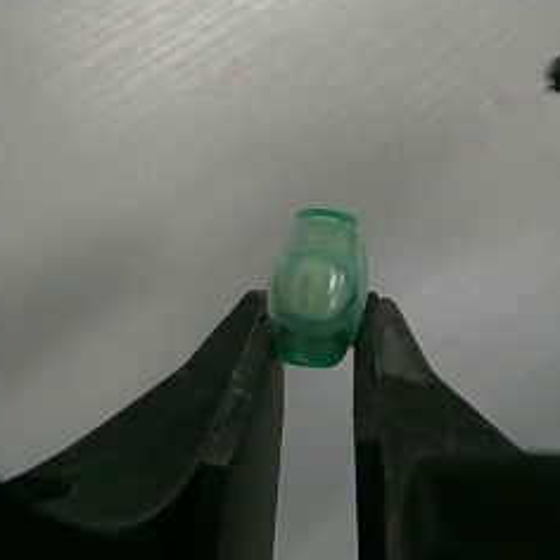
Prompt: Depth to the green capsule at 316,293, please.
1: 7 cm
2: 13 cm
Response: 2

Prompt: Is the green capsule at 316,293 more than 3.1 cm wide, edge to edge?
1: No
2: Yes
Response: 1

